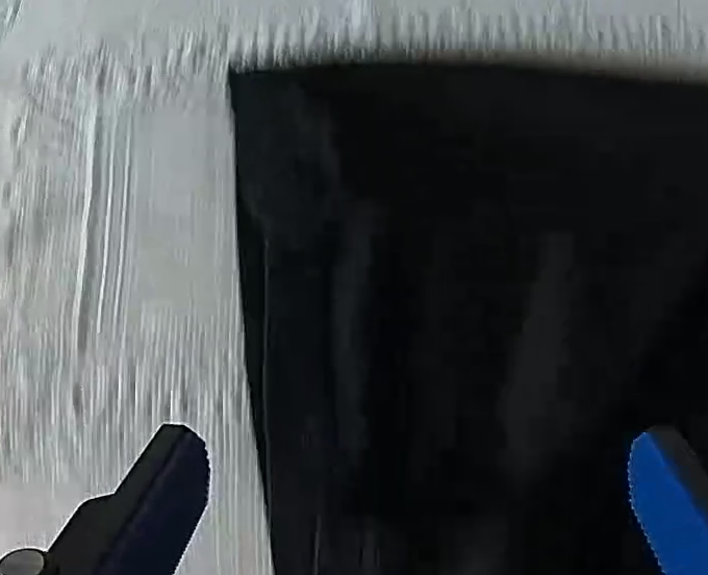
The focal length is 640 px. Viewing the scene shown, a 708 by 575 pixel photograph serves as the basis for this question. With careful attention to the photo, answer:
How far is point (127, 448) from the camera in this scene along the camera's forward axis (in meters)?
0.197

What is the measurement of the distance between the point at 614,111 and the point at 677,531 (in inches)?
6.89

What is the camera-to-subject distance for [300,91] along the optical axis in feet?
0.740

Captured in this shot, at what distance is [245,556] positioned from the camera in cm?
18.8

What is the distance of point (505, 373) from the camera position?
0.196 meters

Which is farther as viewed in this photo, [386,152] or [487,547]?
[386,152]

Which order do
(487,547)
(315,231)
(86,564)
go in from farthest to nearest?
(315,231) > (487,547) > (86,564)

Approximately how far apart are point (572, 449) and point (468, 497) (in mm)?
36

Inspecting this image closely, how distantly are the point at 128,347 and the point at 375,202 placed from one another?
97mm

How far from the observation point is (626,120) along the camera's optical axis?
8.53 inches

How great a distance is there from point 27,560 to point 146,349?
13.5 cm

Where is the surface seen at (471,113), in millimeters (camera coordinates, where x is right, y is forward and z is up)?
(41, 219, 62)

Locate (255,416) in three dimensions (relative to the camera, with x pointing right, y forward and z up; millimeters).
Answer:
(-31, 199, -41)

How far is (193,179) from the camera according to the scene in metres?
0.220

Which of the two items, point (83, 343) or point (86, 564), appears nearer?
point (86, 564)

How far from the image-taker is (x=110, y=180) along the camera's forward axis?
22.2cm

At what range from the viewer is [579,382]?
19.3cm

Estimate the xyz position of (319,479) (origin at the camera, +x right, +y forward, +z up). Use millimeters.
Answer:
(-11, 192, -59)

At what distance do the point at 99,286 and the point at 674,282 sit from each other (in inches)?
7.82

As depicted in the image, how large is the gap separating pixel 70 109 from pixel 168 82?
42 millimetres

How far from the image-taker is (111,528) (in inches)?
3.27

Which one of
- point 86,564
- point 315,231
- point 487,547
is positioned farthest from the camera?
point 315,231

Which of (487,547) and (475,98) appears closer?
(487,547)
